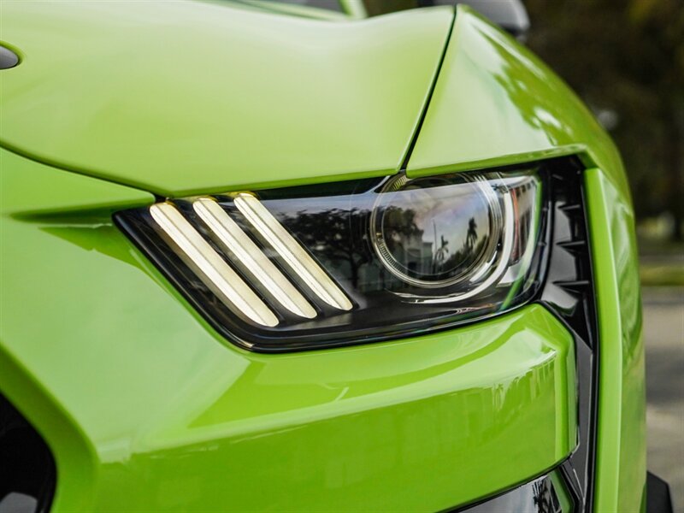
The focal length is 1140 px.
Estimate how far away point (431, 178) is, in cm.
121.1
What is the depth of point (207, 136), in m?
1.17
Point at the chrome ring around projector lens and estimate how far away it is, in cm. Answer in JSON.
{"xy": [437, 227], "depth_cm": 120.6}
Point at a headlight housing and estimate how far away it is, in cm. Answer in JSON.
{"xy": [351, 255], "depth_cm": 118.7}
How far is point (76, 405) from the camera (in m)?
1.04
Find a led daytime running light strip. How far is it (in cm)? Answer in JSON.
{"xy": [211, 265], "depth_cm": 115.4}
